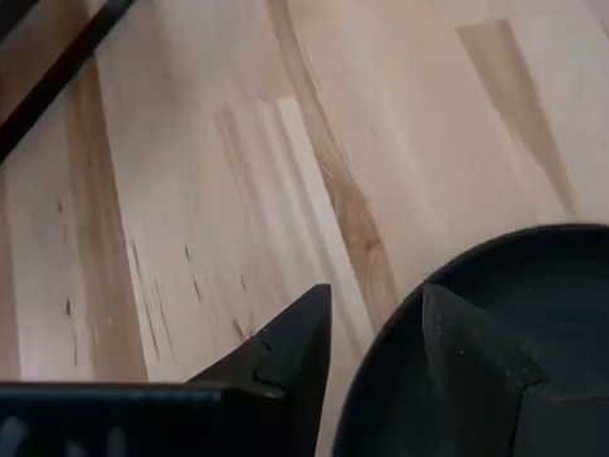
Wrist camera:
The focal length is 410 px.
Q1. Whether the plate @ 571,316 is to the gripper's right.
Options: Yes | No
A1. Yes

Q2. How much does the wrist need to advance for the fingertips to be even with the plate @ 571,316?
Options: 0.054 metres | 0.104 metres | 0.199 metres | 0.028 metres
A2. 0.054 metres

